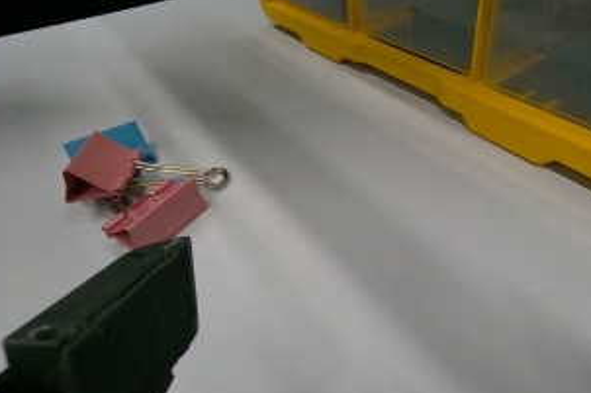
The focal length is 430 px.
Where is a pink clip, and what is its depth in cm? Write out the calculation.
Pixel: (159, 214)
Edges: (122, 242), (197, 189)
Size in the image = √((197 - 122)² + (242 - 189)²) = 92 px
Physical size ≈ 4.3 cm
Depth = focal length · physical size / size in the image = 430 · 4.3 / 92 = 20.1 cm
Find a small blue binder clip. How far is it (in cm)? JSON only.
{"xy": [126, 133], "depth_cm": 25.2}
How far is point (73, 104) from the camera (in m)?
0.328
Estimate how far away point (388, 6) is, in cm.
28.4
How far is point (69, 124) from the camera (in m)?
0.305
